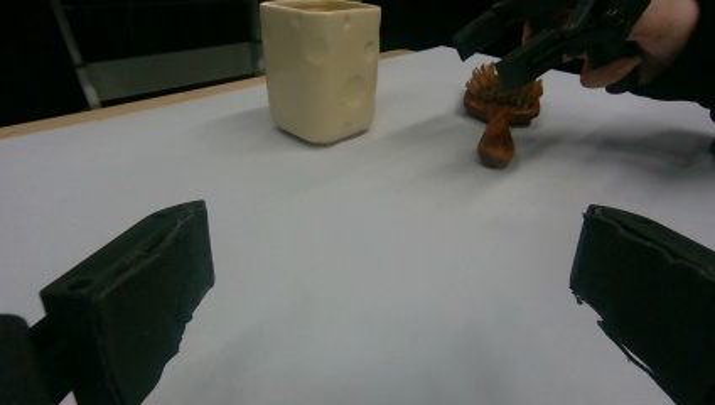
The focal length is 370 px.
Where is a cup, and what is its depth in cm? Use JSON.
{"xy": [319, 32], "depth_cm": 27.6}
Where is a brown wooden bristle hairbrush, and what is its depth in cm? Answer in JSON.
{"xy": [503, 107], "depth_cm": 39.0}
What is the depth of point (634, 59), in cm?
29.0
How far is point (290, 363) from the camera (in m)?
0.159
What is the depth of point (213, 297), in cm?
18.7
